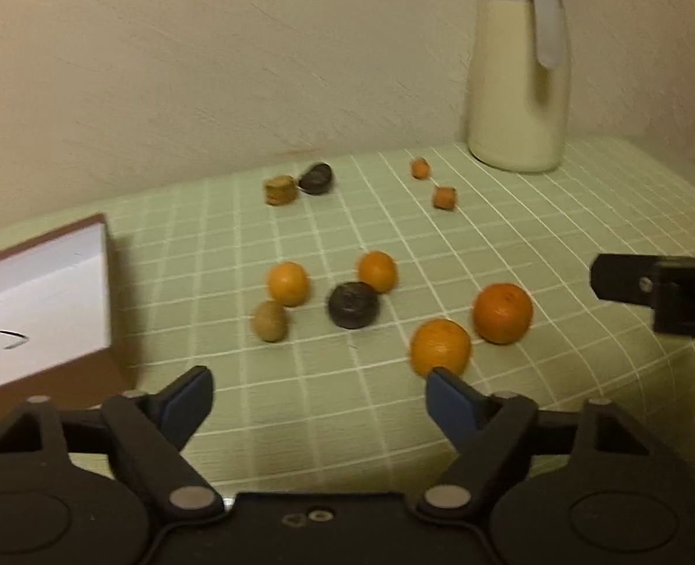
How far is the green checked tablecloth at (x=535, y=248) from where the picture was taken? 38.0 cm
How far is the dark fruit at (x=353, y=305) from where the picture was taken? 30.3 cm
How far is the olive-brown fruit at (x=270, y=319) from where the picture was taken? 29.2 cm
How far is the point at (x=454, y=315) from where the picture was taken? 31.8 cm
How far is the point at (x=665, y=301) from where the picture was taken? 10.6 cm
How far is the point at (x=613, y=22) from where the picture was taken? 52.3 cm
